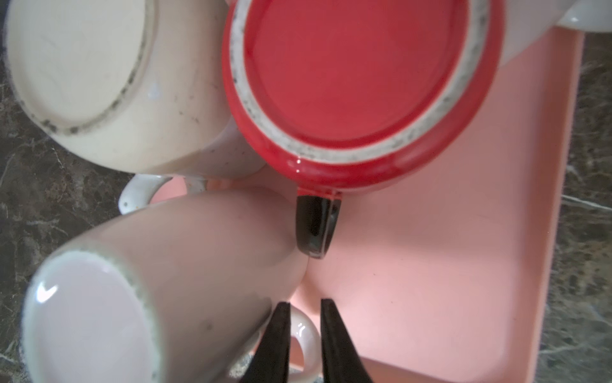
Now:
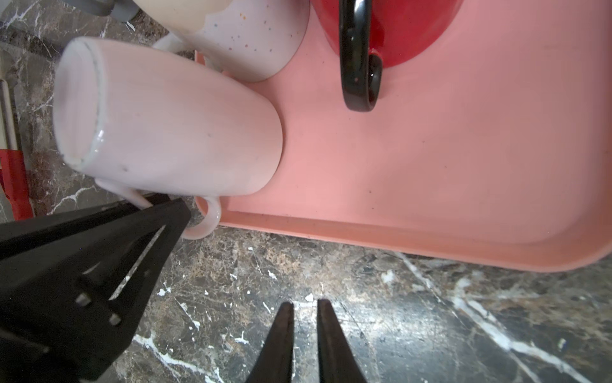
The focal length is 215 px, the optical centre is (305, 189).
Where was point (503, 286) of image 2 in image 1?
out of view
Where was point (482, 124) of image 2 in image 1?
[424, 270]
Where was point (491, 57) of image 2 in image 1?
[437, 211]
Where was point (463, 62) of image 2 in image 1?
[413, 208]
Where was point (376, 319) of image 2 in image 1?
out of view
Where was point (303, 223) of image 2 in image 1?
hidden
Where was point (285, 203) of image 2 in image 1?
hidden
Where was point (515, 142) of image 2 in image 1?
[450, 292]
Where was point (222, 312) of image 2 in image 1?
out of view
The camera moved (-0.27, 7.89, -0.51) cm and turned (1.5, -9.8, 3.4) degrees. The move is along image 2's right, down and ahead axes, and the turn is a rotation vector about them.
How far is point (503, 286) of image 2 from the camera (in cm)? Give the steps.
Same point in image 1: out of view, so can't triangulate
Estimated depth ≈ 12.0 cm
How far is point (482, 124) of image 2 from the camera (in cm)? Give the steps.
Same point in image 1: (424, 270)
Lens distortion: small
Corrected for the turn = (424, 270) rotated by (-1.5, 9.8, -3.4) degrees = (485, 278)
Parallax in y = 278 - 124 = 154 px
Pixels from centre = 278 - 189 = 89 px
Depth = (focal length × move down - pixels from centre × move ahead) / parallax = (215 × 7.89 - 89 × (-0.51)) / 154 = (1696.35 - (-45.39)) / 154 = 1741.74 / 154 = 11.3 cm
